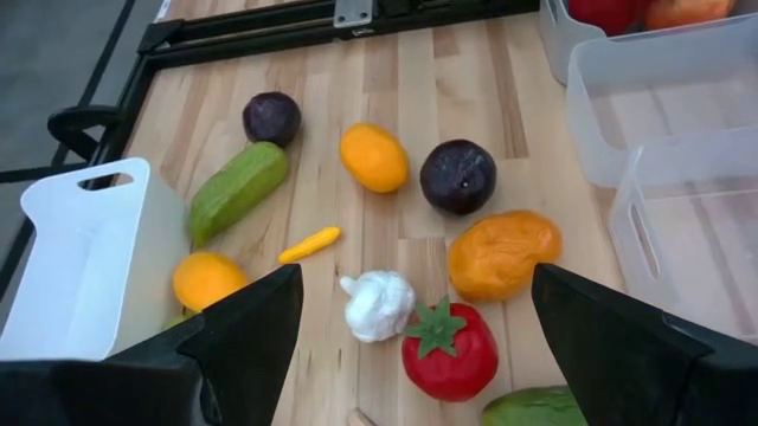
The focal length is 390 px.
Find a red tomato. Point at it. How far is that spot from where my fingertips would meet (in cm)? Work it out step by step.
Where the fingertips would meet: at (418, 285), depth ≈ 11.0 cm
Red tomato: at (450, 353), depth ≈ 25.1 cm
Forward = object depth − fingertip depth = 25.1 − 11.0 = 14.1 cm
Right of the fingertips ≈ 3.5 cm
Down from the fingertips ≈ 7.0 cm
Straight-line distance = √(forward² + right² + down²) = √(14.1² + 3.5² + 7.0²) = 16.1 cm
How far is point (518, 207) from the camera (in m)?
0.357
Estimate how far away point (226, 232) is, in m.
0.407
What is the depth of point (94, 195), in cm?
39.6
